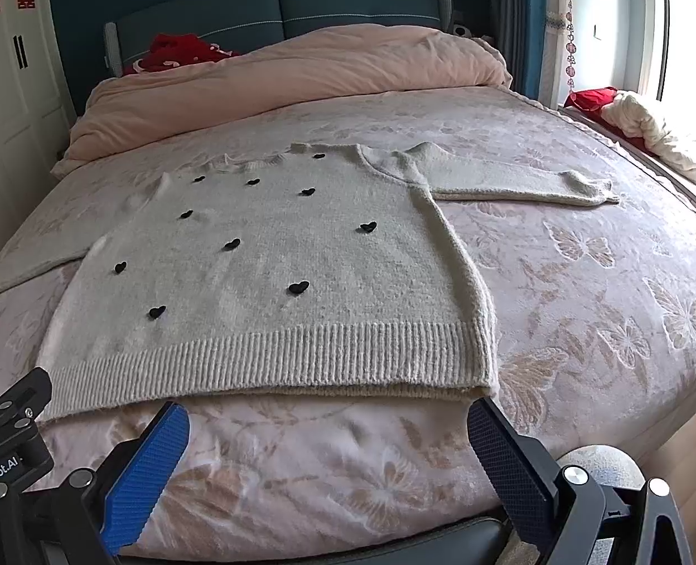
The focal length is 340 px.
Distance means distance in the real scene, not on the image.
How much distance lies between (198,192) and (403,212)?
0.354m

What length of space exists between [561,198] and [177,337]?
0.581m

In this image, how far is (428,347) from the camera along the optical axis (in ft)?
0.909

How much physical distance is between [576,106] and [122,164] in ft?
7.053

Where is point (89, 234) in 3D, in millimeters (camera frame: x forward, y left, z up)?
(487, 457, 97)

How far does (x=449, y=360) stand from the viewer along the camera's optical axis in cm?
26.6

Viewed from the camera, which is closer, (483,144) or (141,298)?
(141,298)

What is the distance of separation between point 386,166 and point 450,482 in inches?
18.82

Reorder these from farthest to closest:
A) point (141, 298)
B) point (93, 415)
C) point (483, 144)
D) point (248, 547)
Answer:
point (483, 144) > point (141, 298) > point (93, 415) > point (248, 547)

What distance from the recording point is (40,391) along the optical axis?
0.365 ft

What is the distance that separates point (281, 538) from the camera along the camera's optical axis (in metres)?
0.189

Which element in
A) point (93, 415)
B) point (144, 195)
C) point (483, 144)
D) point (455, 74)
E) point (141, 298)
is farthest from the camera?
point (455, 74)

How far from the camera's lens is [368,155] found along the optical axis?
1.928ft

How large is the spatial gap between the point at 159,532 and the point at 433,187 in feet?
1.716

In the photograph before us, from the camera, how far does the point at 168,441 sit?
91 mm

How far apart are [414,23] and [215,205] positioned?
1.860 m

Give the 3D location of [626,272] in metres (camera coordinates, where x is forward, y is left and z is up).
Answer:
(0.352, -0.373, 0.022)

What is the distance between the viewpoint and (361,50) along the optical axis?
3.686ft

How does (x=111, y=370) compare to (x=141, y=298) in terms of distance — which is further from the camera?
(x=141, y=298)

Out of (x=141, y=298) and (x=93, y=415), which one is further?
(x=141, y=298)

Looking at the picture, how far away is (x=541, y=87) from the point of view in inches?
62.63

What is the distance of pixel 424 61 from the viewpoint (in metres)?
1.155

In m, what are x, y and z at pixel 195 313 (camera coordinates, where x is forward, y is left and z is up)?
(0.323, 0.153, -0.030)
